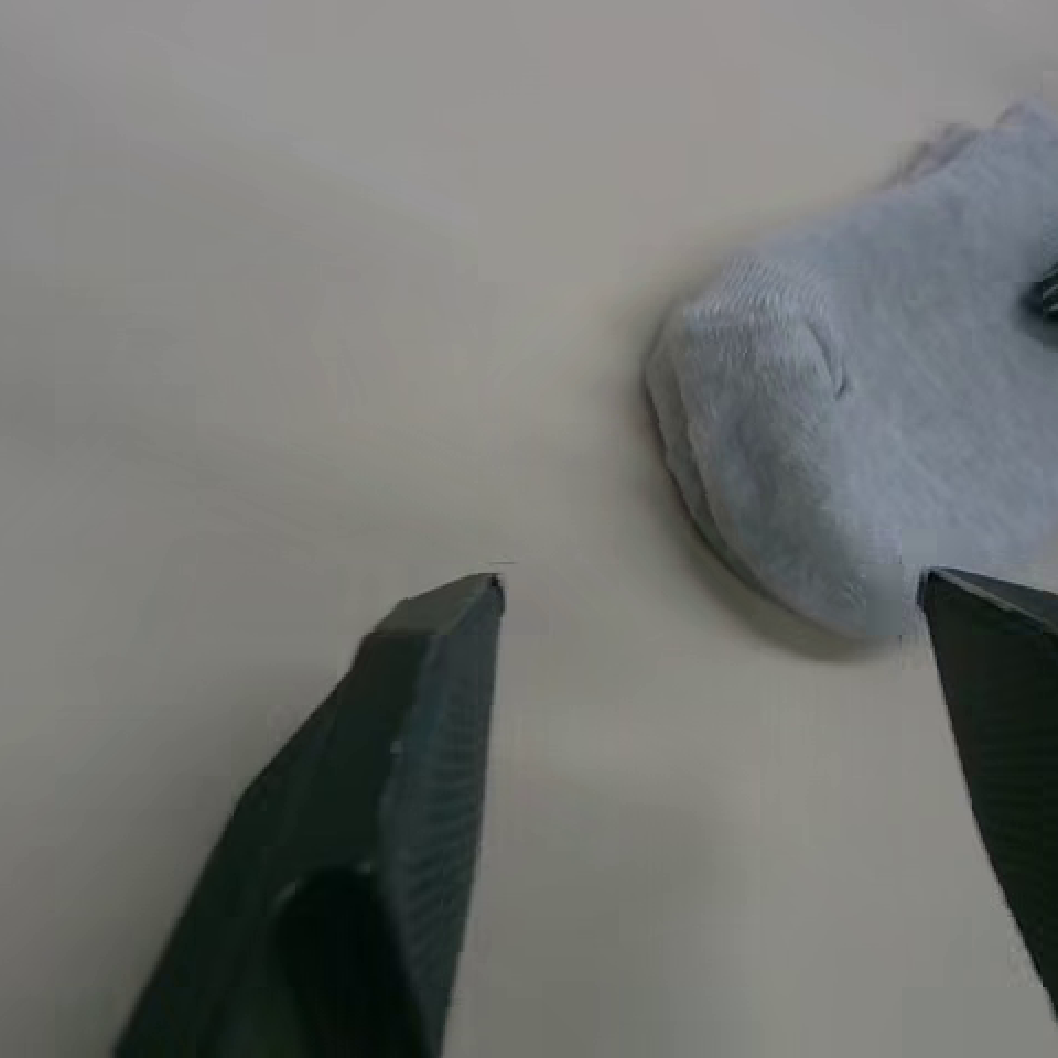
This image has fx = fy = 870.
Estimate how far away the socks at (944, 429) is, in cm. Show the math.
Real size ≈ 7.2 cm
Endpoints: (817, 217), (1023, 561)
Apparent size = √((1023 − 817)² + (561 − 217)²) = 401 px
Depth = focal length × real size / apparent size = 870 × 7.2 / 401 = 15.6 cm
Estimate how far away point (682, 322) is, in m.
0.13
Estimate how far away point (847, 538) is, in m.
0.13
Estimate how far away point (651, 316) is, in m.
0.14
